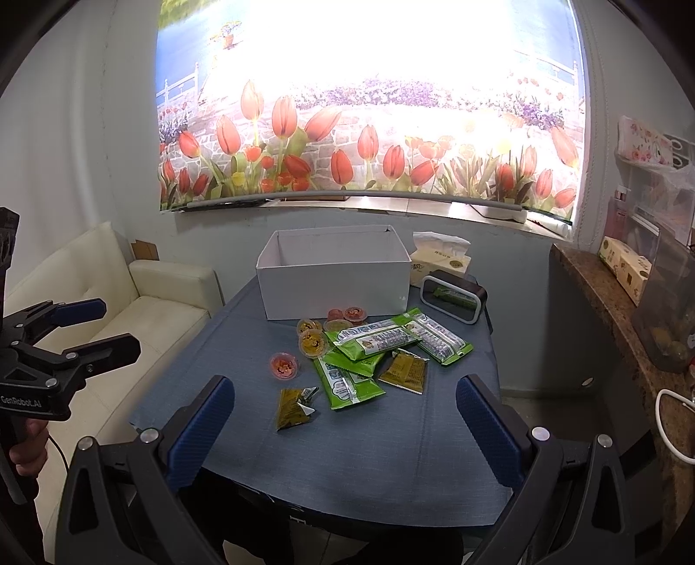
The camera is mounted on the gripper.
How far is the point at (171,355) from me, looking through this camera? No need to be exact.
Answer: About 84cm.
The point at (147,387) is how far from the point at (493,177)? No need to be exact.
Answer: About 129cm.
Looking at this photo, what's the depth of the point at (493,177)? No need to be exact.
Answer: About 61cm.
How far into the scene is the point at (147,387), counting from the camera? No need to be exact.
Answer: About 72cm.
